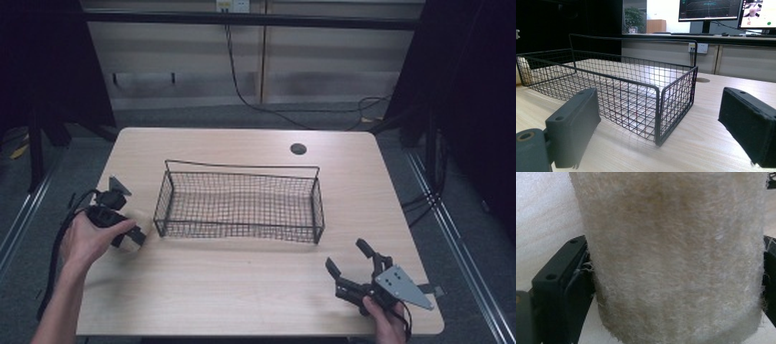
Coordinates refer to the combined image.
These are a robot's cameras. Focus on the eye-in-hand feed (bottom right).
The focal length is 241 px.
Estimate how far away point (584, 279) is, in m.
0.08
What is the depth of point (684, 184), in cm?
4.8
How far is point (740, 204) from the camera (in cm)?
5.3
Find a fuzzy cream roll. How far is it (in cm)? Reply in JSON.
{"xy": [669, 223], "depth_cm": 5.1}
